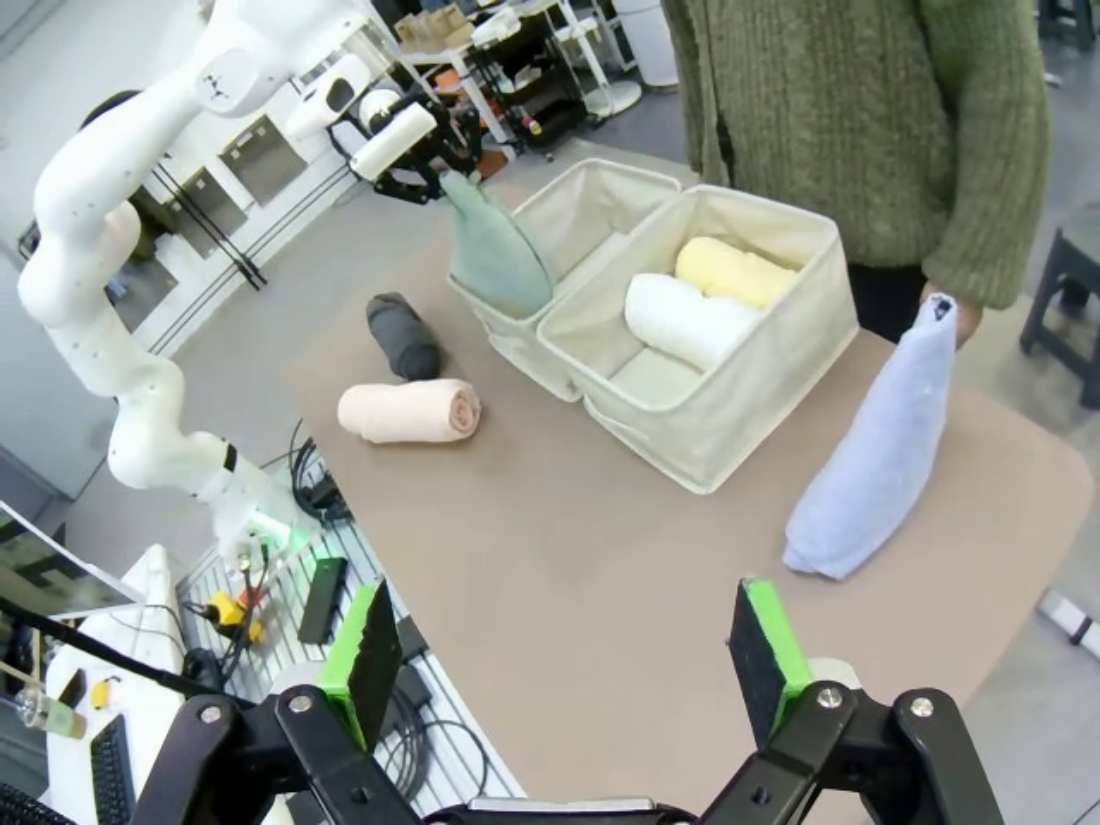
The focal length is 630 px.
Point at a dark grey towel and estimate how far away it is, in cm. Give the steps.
Pixel: (406, 339)
Opposite edges: (384, 349), (427, 325)
Span in the image = sqrt((427 - 384)**2 + (349 - 325)**2) = 49 px
Actual span ~ 7.5 cm
Depth = focal length * actual span / span in the image = 630 * 7.5 / 49 = 96.4 cm
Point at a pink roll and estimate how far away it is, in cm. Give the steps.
Pixel: (437, 411)
Opposite edges: (409, 384), (409, 440)
Span in the image = 440 - 384 = 56 px
Actual span ~ 7.5 cm
Depth = focal length * actual span / span in the image = 630 * 7.5 / 56 = 84.4 cm
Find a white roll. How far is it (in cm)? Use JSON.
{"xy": [684, 325], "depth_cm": 66.5}
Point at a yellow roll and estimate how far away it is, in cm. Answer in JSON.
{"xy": [715, 267], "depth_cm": 69.0}
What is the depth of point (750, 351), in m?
0.535
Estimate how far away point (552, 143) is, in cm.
306.0
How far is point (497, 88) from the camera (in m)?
2.857
